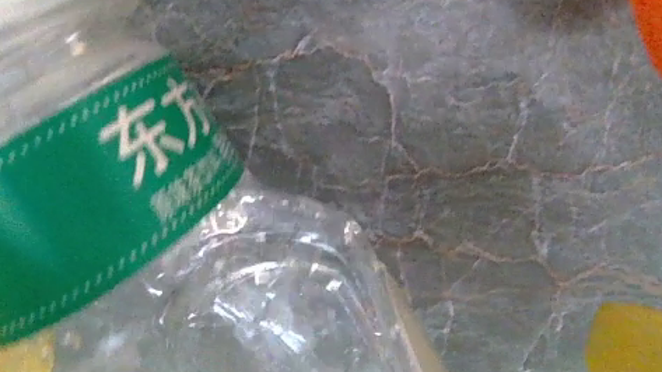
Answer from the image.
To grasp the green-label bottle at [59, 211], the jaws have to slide left.
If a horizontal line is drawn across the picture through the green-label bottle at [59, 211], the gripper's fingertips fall below it.
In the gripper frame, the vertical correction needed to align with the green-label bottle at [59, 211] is 4 cm up.
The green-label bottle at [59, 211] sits 6 cm from the camera.
